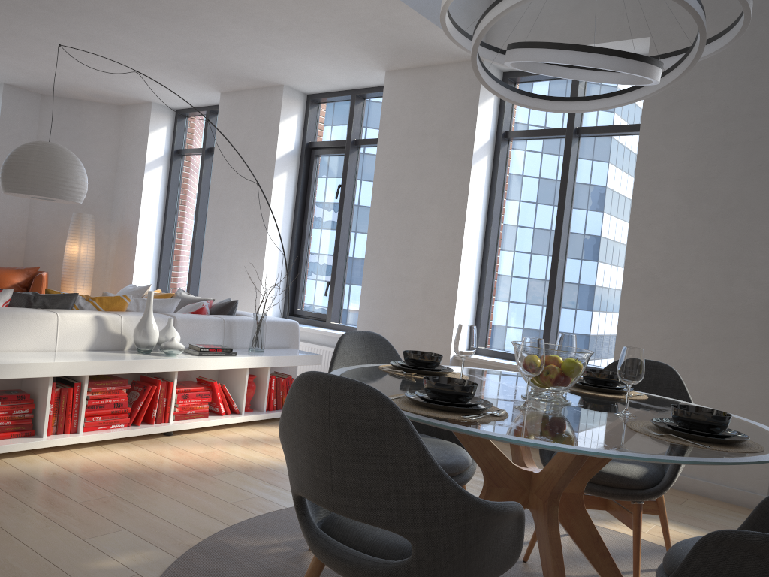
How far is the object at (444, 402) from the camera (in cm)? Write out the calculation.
Endpoints: (405, 393), (492, 406)
Real size: about 25.4 cm
Apparent size = sqrt((492 - 405)^2 + (406 - 393)^2) = 88 px
Focal length: about 670 px
Distance = focal length * real size / apparent size = 670 * 25.4 / 88 = 193.4 cm
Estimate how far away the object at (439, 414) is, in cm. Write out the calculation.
Endpoints: (391, 400), (507, 415)
Real size: about 33.8 cm
Apparent size = sqrt((507 - 391)^2 + (415 - 400)^2) = 117 px
Distance = focal length * real size / apparent size = 670 * 33.8 / 117 = 193.6 cm
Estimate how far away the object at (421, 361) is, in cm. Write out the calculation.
Endpoints: (390, 363), (453, 370)
Real size: about 25.4 cm
Apparent size = sqrt((453 - 390)^2 + (370 - 363)^2) = 63 px
Distance = focal length * real size / apparent size = 670 * 25.4 / 63 = 270.1 cm
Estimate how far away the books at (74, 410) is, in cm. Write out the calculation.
Endpoints: (62, 377), (76, 433)
Real size: about 32.9 cm
Apparent size = sqrt((76 - 62)^2 + (433 - 377)^2) = 58 px
Distance = focal length * real size / apparent size = 670 * 32.9 / 58 = 380.1 cm
